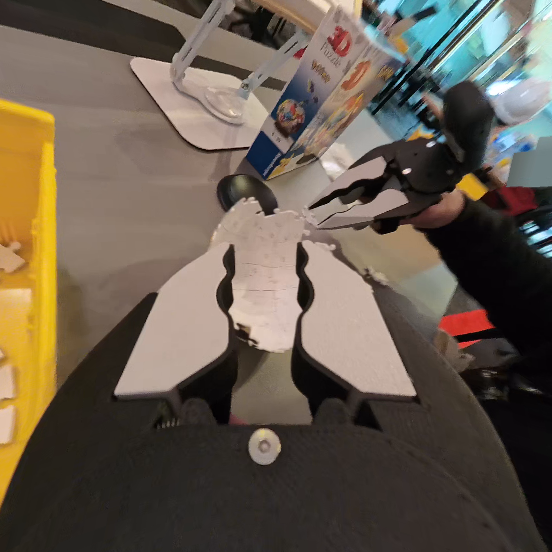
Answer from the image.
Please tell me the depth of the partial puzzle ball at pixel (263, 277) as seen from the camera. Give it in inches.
Approximately 9.0 inches.

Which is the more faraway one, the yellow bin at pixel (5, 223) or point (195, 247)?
The farther one is point (195, 247).

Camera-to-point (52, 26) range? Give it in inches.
Depth: 11.1 inches.

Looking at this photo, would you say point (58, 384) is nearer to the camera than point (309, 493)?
No

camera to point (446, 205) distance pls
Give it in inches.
About 12.6 inches.

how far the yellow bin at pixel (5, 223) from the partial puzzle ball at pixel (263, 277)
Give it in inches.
Around 7.1 inches, point to point.

